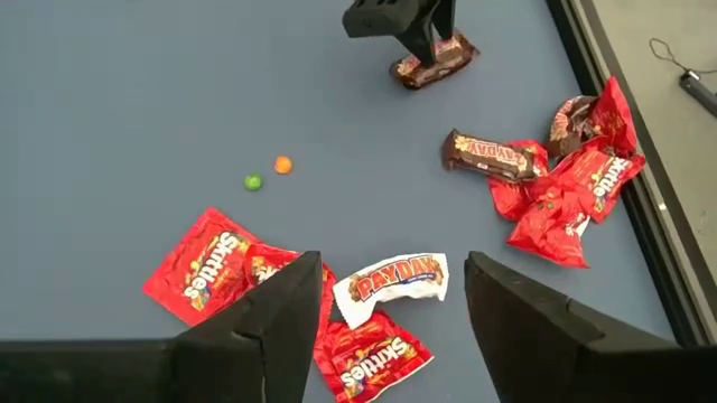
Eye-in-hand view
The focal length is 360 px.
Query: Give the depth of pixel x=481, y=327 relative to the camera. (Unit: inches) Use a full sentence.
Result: The range from the camera to pixel x=481, y=327 is 3.6 inches.
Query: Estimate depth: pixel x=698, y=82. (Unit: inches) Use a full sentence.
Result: As far as I can tell, pixel x=698, y=82 is 63.6 inches from the camera.
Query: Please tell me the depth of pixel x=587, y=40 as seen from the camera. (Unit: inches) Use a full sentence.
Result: The distance between the lens and pixel x=587, y=40 is 16.6 inches.
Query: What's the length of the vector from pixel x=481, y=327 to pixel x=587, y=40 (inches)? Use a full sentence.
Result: A string stretched from pixel x=481, y=327 to pixel x=587, y=40 would measure 18.2 inches.
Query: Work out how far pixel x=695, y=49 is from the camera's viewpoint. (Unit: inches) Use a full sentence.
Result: In this image, the depth of pixel x=695, y=49 is roughly 68.5 inches.
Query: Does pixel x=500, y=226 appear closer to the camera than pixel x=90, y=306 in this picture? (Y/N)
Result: N
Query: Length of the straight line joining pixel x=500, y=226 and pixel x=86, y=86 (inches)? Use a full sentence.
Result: The distance separating pixel x=500, y=226 and pixel x=86, y=86 is roughly 15.9 inches.
